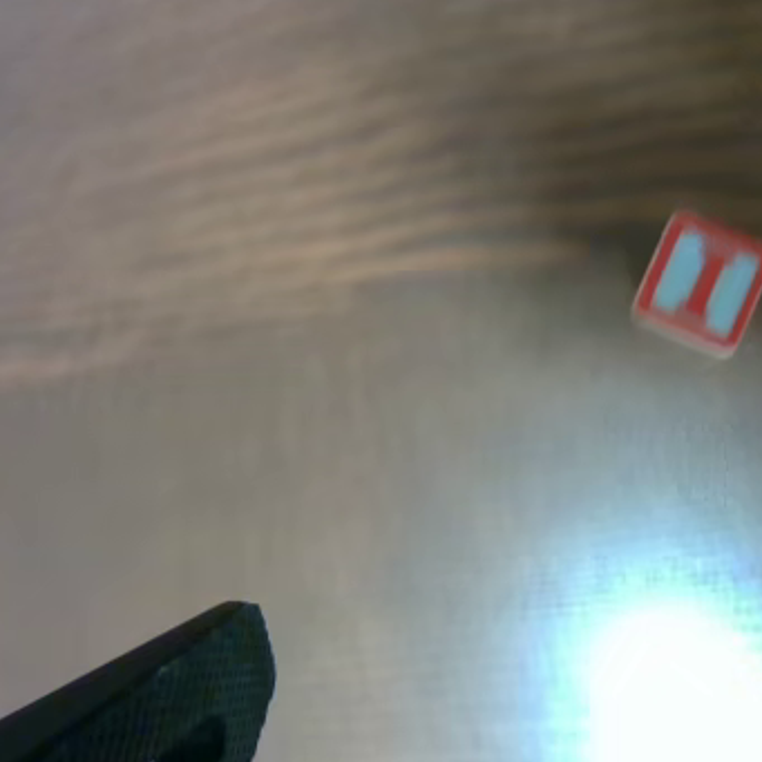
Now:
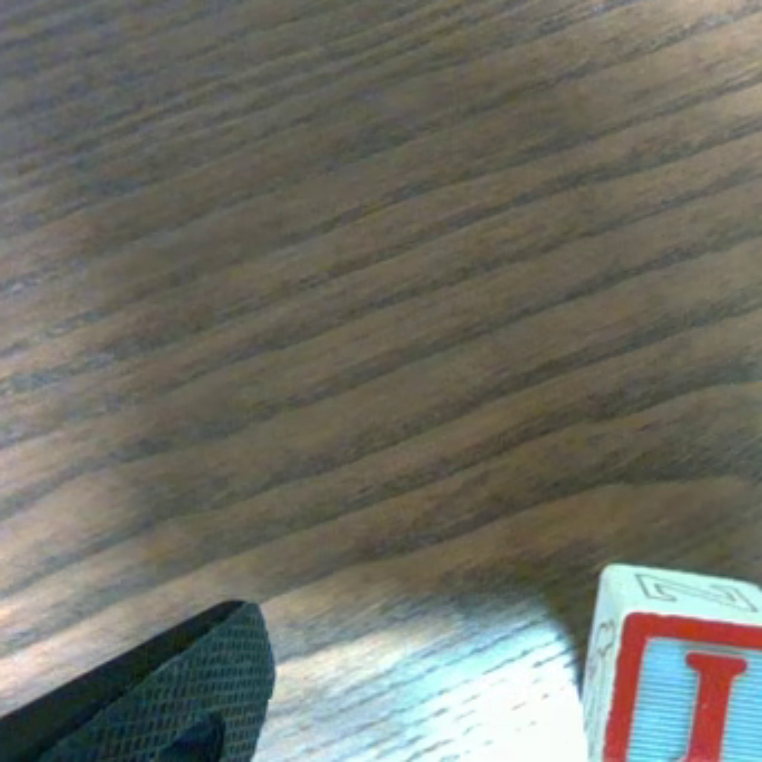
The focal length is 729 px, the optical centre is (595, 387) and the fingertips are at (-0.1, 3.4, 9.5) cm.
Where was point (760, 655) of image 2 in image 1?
[743, 254]
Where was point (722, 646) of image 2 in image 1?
[723, 245]
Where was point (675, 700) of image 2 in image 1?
[689, 271]
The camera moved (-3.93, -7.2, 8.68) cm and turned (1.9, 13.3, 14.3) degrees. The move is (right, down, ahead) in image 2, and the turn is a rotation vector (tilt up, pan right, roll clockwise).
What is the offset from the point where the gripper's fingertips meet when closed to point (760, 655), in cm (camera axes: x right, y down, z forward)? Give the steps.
Match in image 1: (743, 254)
Lens distortion: small
Corrected for the turn = (743, 254) rotated by (-1.9, -13.3, -14.3) degrees = (540, 270)
Disparity in y = 270 − 655 = -385 px
Pixels from centre = 270 − 387 = -117 px
Depth = (focal length × move down − pixels from centre × move ahead) ÷ disparity = (729 × (-7.2) − (-117) × 8.68) ÷ (-385) = (-5248.8 − (-1015.56)) ÷ (-385) = -4233.24 ÷ (-385) = 11.0 cm
Right of the camera = (x − centre x) × depth ÷ focal length = (760 − 595) × 11.0 ÷ 729 = 2.5 cm
Down from the camera = (y − centre y) × depth ÷ focal length = (655 − 387) × 11.0 ÷ 729 = 4.0 cm
Offset = (right, down, depth) − fingertips = (2.5, 4.0, 11.0) − (-0.1, 3.4, 9.5) = (2.6, 0.6, 1.5) cm
Is that point where the fingertips would close? maybe
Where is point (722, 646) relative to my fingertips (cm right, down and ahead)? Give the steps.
Match in image 1: (723, 245)
Lens distortion: small
Corrected for the turn = (723, 245) rotated by (-1.9, -13.3, -14.3) degrees = (518, 265)
Disparity in y = 265 − 646 = -381 px
Pixels from centre = 265 − 387 = -122 px
Depth = (focal length × move down − pixels from centre × move ahead) ÷ disparity = (729 × (-7.2) − (-122) × 8.68) ÷ (-381) = (-5248.8 − (-1058.96)) ÷ (-381) = -4189.84 ÷ (-381) = 11.0 cm
Right of the camera = (x − centre x) × depth ÷ focal length = (722 − 595) × 11.0 ÷ 729 = 1.9 cm
Down from the camera = (y − centre y) × depth ÷ focal length = (646 − 387) × 11.0 ÷ 729 = 3.9 cm
Offset = (right, down, depth) − fingertips = (1.9, 3.9, 11.0) − (-0.1, 3.4, 9.5) = (2.0, 0.5, 1.5) cm
Is that point where the fingertips would close? maybe
